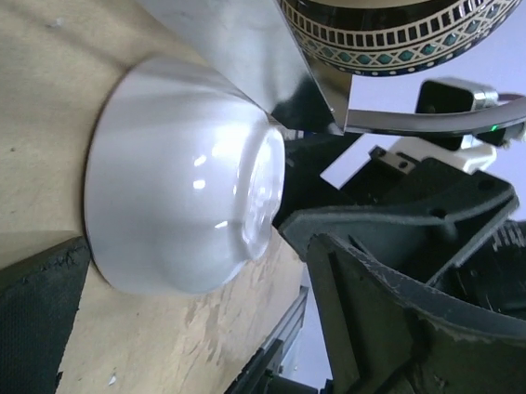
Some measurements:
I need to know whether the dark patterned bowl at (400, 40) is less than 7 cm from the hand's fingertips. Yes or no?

No.

